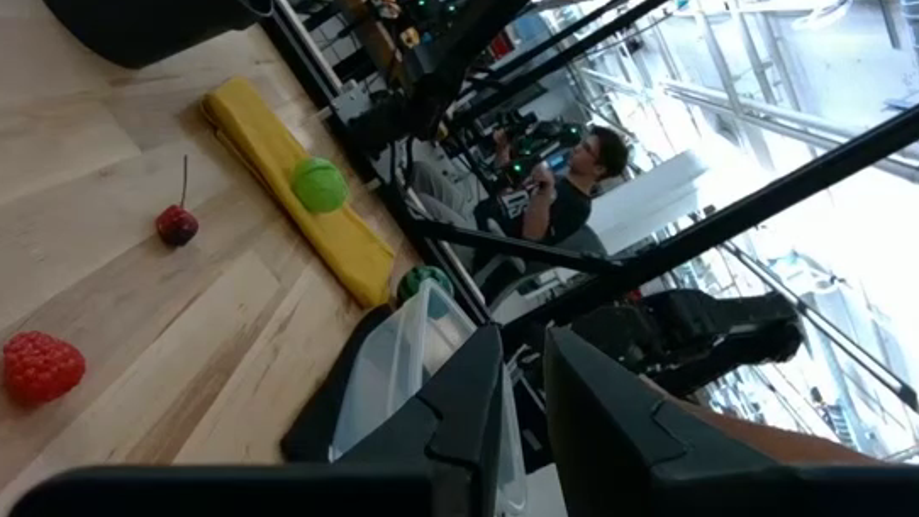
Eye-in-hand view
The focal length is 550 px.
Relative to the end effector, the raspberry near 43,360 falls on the left.
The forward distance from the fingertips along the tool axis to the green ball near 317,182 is 39 cm.
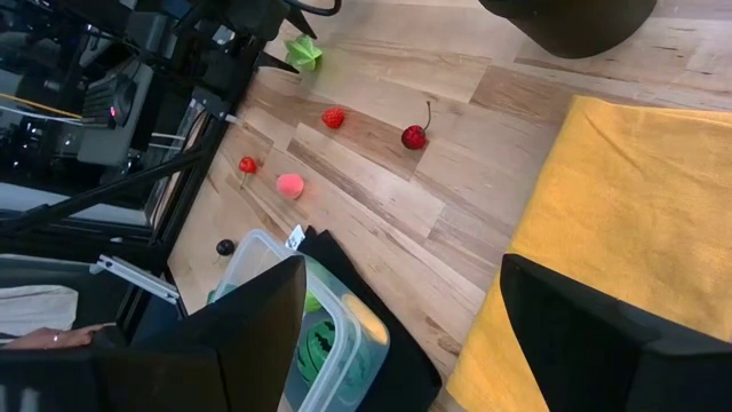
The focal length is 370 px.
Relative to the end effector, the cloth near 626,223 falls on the right.
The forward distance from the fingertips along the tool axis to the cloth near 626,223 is 11 cm.
